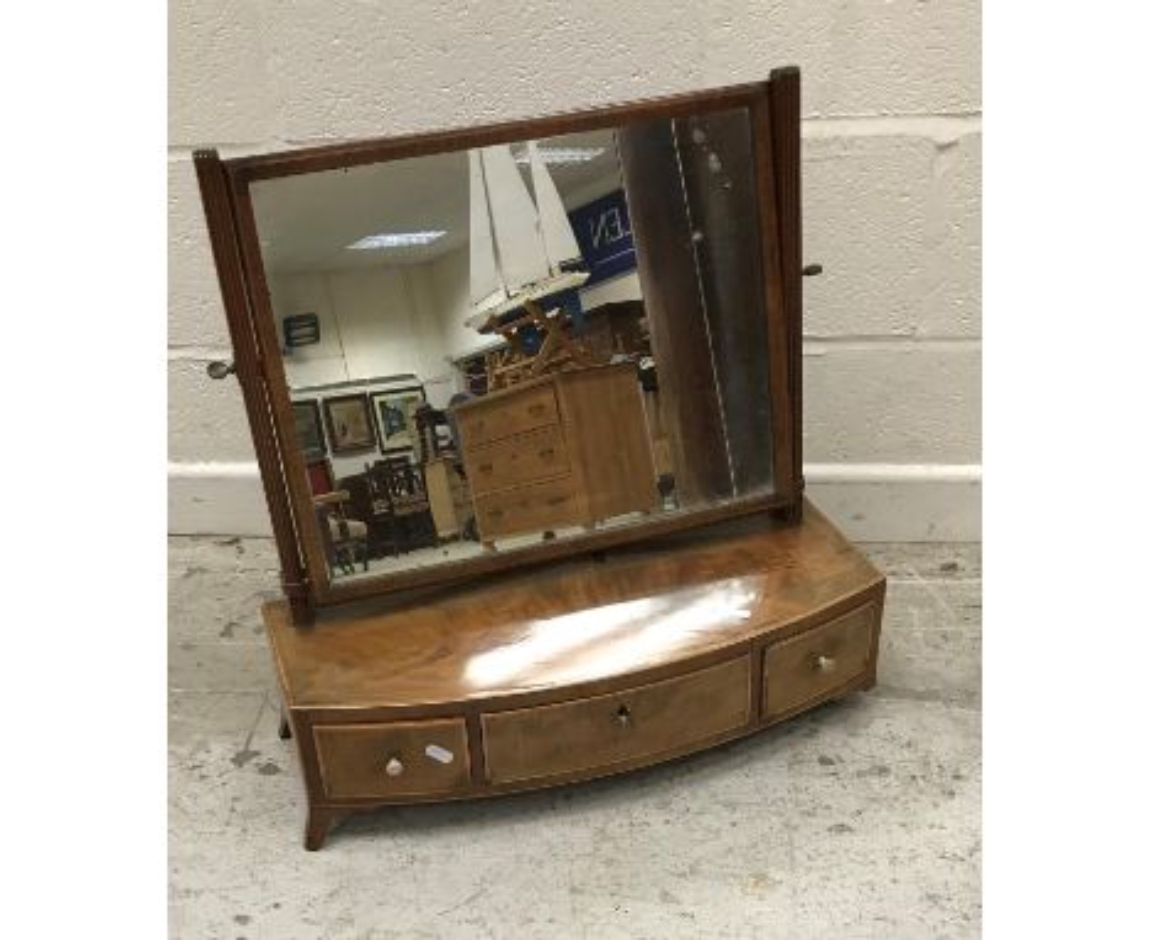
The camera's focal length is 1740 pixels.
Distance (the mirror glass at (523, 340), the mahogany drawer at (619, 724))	0.35 m
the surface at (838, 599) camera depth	1.56 m
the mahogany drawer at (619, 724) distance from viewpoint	1.51 m
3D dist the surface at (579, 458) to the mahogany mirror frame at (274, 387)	0.28 m
